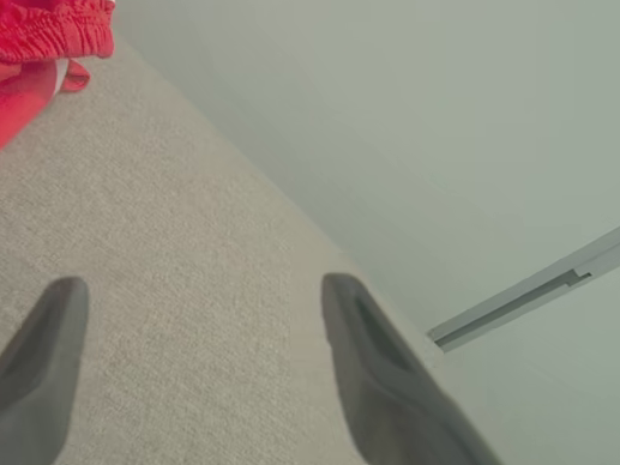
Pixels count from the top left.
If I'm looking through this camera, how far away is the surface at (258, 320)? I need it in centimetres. 32.3 centimetres
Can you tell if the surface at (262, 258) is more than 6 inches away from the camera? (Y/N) Y
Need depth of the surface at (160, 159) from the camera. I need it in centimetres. 33.3 centimetres
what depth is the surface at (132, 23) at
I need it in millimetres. 676 millimetres
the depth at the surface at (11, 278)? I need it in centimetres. 20.1 centimetres
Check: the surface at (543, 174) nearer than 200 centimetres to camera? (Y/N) Y
